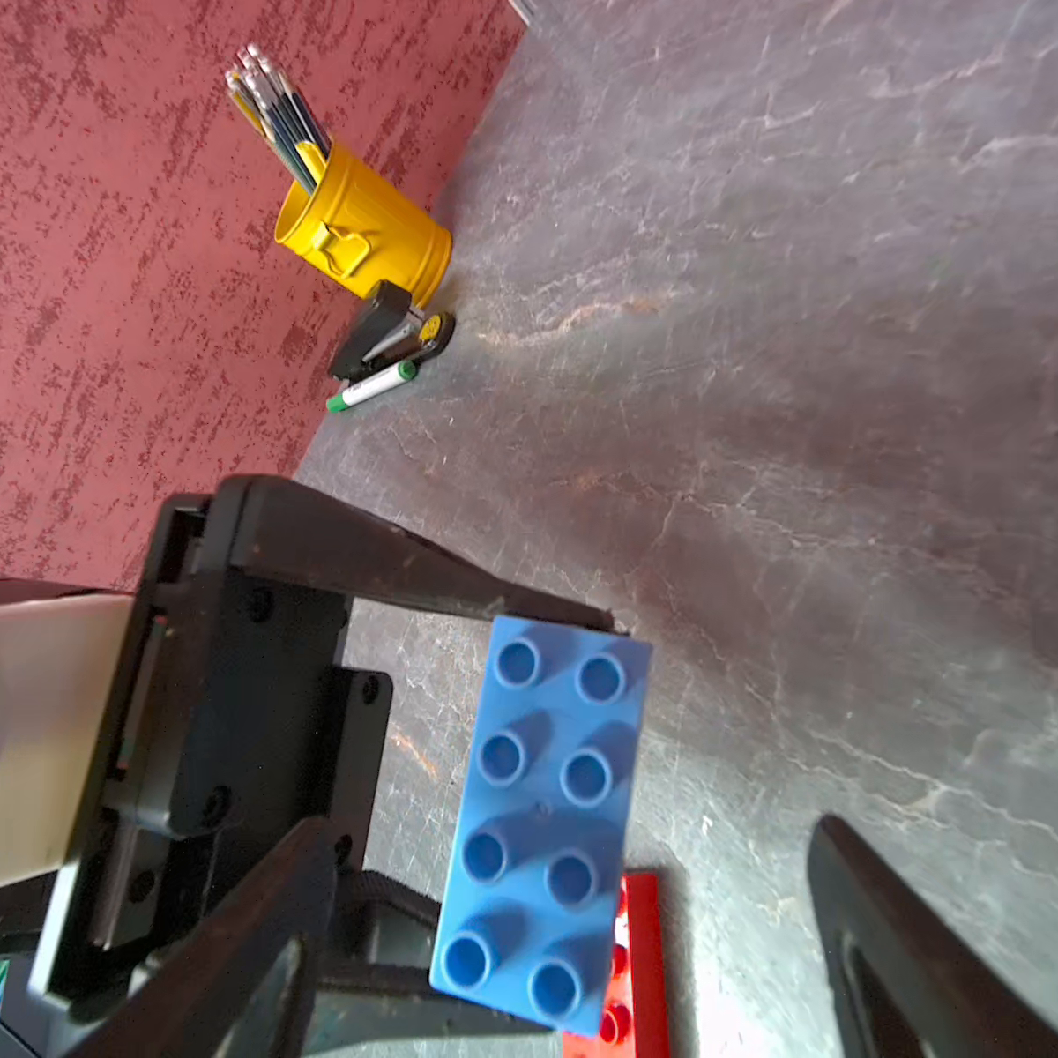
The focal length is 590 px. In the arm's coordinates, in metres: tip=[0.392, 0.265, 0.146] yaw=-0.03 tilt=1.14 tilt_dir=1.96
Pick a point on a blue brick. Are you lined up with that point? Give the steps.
Blue brick: pixel (548, 804)
Spot straight below the gripper: (614, 858)
Gap right in the picture ≈ -0.009 m
Gap up in the picture ≈ 0.008 m
Picture right, in the arm's axes = (cos(yaw), sin(yaw)) = (cos(-0.03), sin(-0.03)) = (1.000, -0.030)
Picture up, in the arm's axes = (-sin(yaw), cos(yaw)) = (0.030, 1.000)
Move = gap right · picture right + gap up · picture up = -0.009 · (1.000, -0.030) + 0.008 · (0.030, 1.000) = (-0.009, 0.008) m
Target = tip + move = (0.392, 0.265) + (-0.009, 0.008) = (0.383, 0.273) m
Length of the move = √((-0.009)² + 0.008²) = 0.012 m
Lined up (within 0.02 m)? 0.012 < 0.02, so yes
